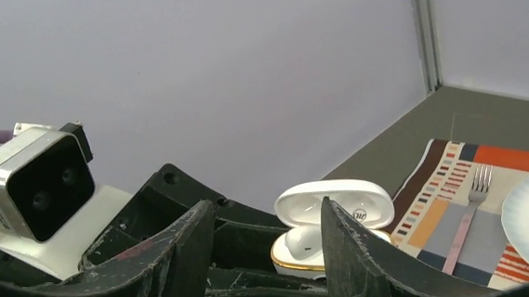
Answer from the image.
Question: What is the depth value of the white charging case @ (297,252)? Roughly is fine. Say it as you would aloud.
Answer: sixteen centimetres

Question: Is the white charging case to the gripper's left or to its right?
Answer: right

